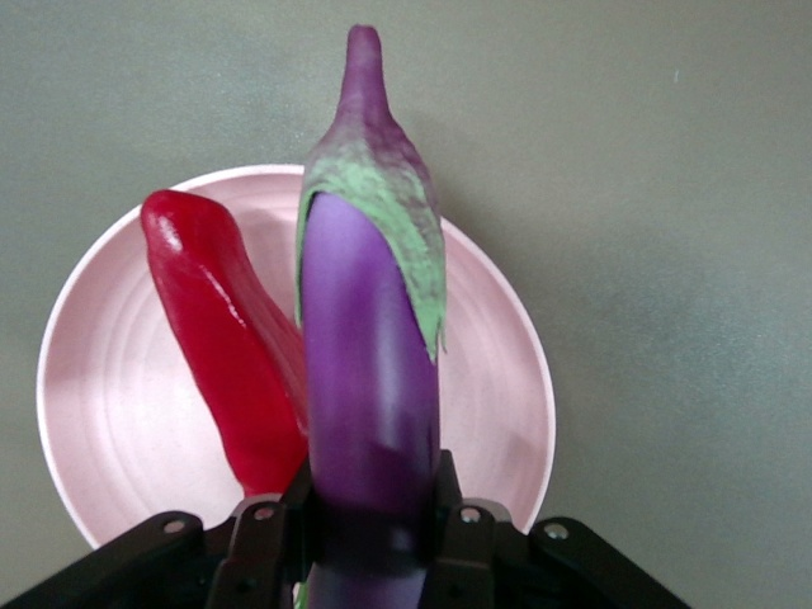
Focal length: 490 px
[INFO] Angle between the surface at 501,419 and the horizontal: 31 deg
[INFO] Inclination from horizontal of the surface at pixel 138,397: 17 deg
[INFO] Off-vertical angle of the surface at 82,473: 39 deg
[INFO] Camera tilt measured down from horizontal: 79 deg
